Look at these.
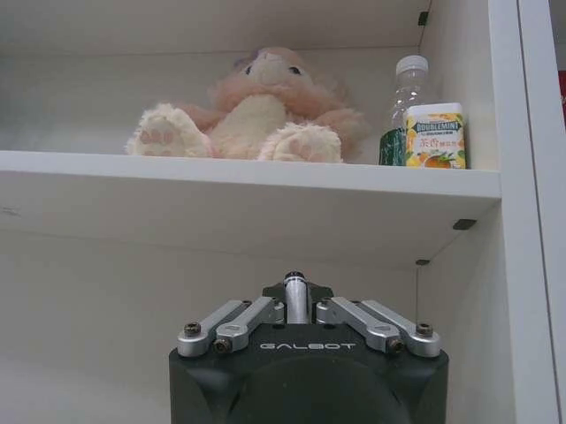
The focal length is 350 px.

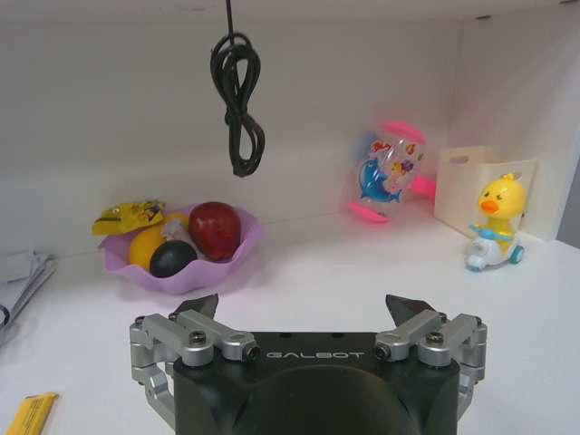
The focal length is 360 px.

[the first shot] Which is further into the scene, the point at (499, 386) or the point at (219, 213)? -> point at (219, 213)
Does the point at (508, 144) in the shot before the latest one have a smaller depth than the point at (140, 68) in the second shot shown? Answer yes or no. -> yes
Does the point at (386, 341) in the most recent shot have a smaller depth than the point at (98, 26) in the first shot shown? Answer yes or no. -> yes
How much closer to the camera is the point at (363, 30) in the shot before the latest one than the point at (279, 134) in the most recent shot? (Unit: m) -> 0.085
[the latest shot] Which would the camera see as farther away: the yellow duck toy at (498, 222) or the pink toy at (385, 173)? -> pink toy
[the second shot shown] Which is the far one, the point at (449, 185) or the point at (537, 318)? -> point at (449, 185)
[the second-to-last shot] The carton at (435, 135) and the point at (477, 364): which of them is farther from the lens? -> carton at (435, 135)
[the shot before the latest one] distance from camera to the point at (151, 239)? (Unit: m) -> 0.453
